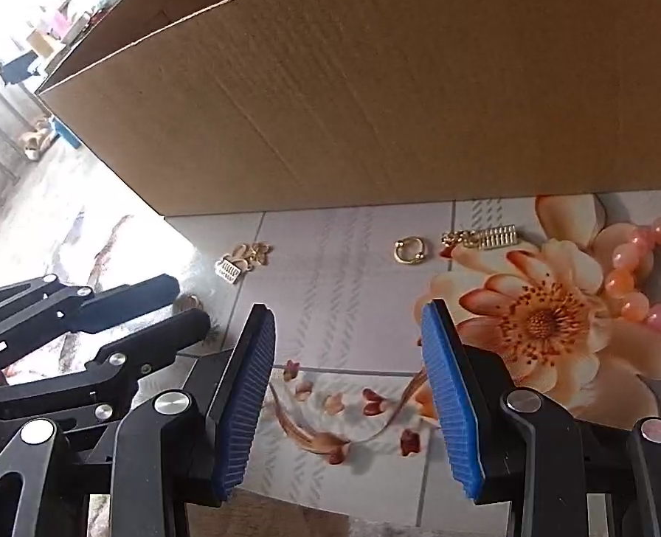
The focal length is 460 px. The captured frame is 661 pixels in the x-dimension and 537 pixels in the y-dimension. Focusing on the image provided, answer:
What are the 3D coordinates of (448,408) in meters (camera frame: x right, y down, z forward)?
(0.025, 0.030, 0.091)

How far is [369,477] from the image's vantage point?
0.151 metres

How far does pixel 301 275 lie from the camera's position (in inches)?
8.28

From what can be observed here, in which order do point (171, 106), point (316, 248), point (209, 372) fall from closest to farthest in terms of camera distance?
1. point (209, 372)
2. point (171, 106)
3. point (316, 248)

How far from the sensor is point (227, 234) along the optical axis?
24.7 cm

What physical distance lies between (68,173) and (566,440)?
1910mm

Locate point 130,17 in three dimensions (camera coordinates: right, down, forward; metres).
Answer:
(-0.130, -0.154, 0.235)

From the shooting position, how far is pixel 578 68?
0.386 ft

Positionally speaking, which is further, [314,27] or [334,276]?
[334,276]

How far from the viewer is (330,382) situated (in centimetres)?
17.7

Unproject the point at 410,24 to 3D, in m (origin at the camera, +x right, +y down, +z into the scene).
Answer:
(0.024, -0.074, 0.122)

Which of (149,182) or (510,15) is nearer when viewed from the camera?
(510,15)

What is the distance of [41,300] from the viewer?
190mm

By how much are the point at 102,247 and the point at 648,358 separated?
1.087 ft

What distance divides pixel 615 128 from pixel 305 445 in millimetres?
165

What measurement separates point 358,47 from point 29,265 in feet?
5.473

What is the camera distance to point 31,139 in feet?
6.248

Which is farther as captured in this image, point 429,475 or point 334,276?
point 334,276

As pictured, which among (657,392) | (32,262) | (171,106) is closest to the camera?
(657,392)

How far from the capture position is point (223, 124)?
0.185 meters

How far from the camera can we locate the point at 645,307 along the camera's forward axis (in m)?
0.130

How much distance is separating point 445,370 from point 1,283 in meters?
1.900

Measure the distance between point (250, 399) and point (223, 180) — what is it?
0.155m
